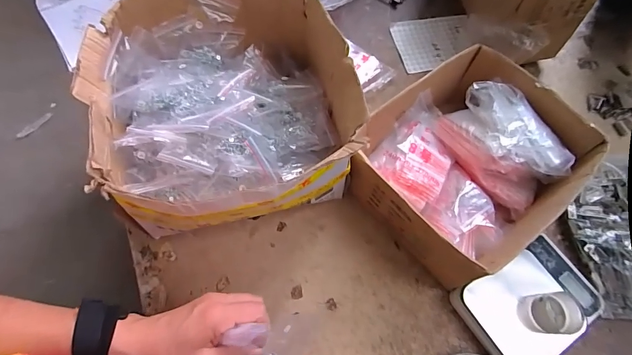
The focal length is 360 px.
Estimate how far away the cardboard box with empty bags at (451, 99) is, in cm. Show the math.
Edge pixels: (551, 89), (399, 241)
Actual size: about 35.1 cm
Size in pixels = sqrt((551 - 399)^2 + (241 - 89)^2) = 215 px
Distance = focal length * actual size / size in pixels = 360 * 35.1 / 215 = 58.8 cm
